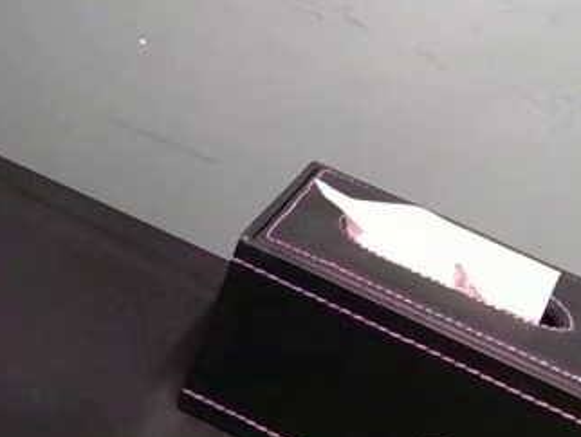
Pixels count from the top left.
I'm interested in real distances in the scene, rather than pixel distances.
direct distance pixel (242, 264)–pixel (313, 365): 0.05 m
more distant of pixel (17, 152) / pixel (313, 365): pixel (17, 152)
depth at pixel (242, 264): 0.29 m
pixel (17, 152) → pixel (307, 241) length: 0.58 m
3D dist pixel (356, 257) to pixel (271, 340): 0.05 m
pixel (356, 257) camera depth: 0.31 m
